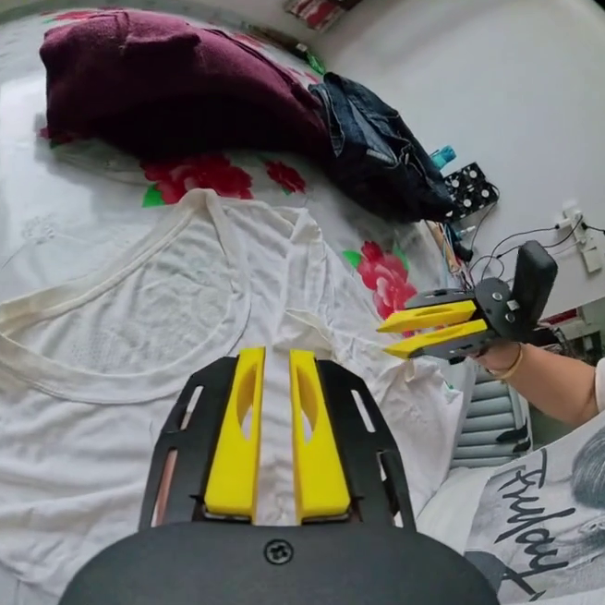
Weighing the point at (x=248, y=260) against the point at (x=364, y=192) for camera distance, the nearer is the point at (x=248, y=260).
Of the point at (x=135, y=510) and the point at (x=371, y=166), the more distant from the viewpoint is the point at (x=371, y=166).
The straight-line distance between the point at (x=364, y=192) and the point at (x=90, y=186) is 53.9 centimetres.
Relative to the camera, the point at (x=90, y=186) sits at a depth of 22.8 centimetres.
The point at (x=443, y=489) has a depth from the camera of 37.6 centimetres.
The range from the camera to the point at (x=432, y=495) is 36.5 centimetres.
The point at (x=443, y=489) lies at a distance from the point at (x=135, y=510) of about 52.1 centimetres.
